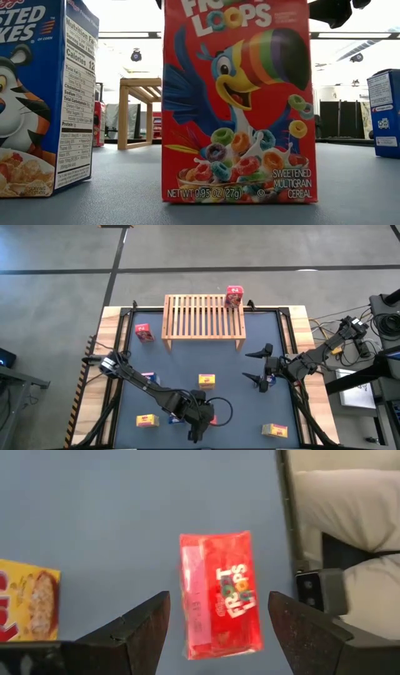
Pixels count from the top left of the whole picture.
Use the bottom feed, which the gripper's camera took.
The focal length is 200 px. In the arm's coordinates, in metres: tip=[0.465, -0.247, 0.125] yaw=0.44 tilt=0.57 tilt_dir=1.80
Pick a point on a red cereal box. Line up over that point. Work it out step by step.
Red cereal box: pixel (218, 594)
Going straight down, the gripper lands at: (220, 599)
Gap right in the picture ≈ -0.002 m
Gap up in the picture ≈ 0.003 m
Picture right, in the arm's axes = (cos(yaw), sin(yaw)) = (cos(0.44), sin(0.44)) = (0.905, 0.426)
Picture up, in the arm's axes = (-sin(yaw), cos(yaw)) = (-0.426, 0.905)
Move = gap right × picture right + gap up × picture up = -0.002 × (0.905, 0.426) + 0.003 × (-0.426, 0.905) = (-0.003, 0.002) m
Target = tip + move = (0.465, -0.247) + (-0.003, 0.002) = (0.462, -0.245) m
Length of the move = √((-0.003)² + 0.002²) = 0.004 m
Lined up to begin with (within 0.02 m)? 0.004 < 0.02, so yes
